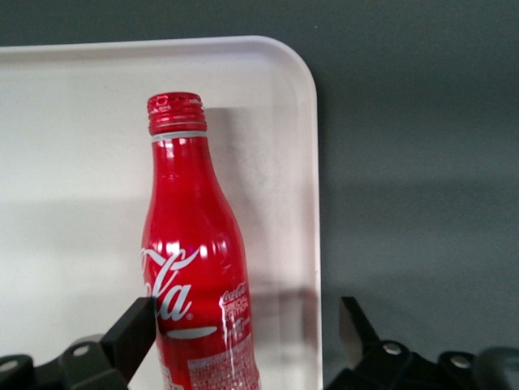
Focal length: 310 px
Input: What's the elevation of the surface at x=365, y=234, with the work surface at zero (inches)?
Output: 0.0 in.
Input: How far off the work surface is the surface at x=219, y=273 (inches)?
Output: 2.1 in.
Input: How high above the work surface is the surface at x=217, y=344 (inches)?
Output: 2.2 in.
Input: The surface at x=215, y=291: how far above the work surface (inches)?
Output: 2.2 in.
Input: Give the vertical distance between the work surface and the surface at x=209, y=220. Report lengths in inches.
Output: 1.9 in.
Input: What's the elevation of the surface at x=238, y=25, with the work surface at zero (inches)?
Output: 0.0 in.
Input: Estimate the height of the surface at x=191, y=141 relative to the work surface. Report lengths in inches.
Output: 1.7 in.
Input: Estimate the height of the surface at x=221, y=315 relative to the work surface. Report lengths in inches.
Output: 2.2 in.
